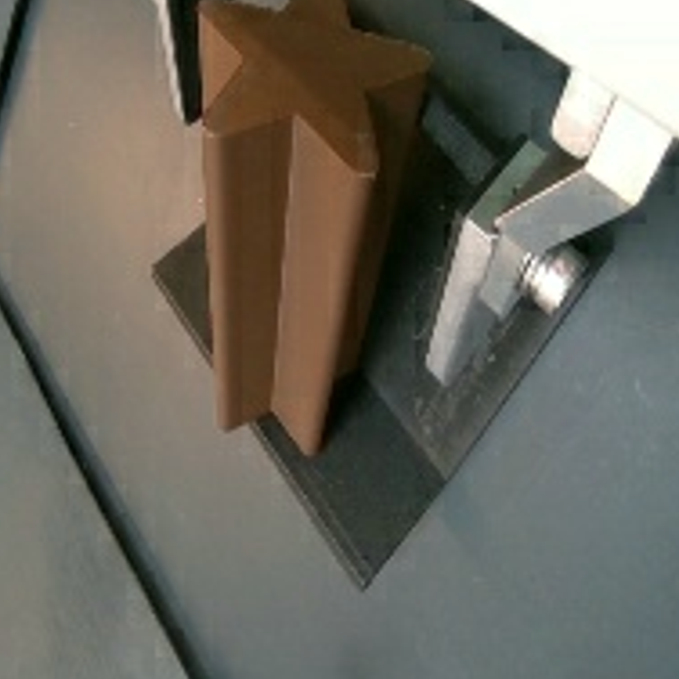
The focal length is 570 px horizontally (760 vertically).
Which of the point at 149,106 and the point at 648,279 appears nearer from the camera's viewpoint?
the point at 648,279

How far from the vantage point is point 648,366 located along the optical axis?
0.173 m

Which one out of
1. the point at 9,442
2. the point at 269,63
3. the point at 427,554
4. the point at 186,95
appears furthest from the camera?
the point at 9,442

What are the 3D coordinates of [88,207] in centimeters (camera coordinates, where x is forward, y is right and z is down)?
(28.5, -13.3, -5.2)

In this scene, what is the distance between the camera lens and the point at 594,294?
0.178 metres

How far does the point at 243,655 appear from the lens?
0.262 metres

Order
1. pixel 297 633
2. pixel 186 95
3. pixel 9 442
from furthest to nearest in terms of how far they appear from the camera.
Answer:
pixel 9 442, pixel 297 633, pixel 186 95

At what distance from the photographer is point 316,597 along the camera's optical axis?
9.40 inches

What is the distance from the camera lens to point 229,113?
110mm

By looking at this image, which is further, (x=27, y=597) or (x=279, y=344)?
(x=27, y=597)

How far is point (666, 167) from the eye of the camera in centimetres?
16.5

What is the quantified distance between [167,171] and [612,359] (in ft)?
0.627

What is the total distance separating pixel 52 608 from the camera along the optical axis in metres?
0.271

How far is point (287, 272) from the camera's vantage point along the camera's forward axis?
5.70 inches

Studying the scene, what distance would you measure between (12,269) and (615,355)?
319 mm

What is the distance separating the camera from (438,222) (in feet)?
0.623

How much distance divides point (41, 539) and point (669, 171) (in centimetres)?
29.6

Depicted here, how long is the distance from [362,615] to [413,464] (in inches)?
2.37

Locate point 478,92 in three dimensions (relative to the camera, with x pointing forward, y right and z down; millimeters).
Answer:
(188, 46, -61)

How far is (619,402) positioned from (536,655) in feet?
0.231

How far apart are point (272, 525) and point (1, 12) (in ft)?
0.837

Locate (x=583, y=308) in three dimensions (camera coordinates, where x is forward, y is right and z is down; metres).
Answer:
(0.179, 0.074, -0.007)

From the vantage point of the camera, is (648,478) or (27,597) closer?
(648,478)
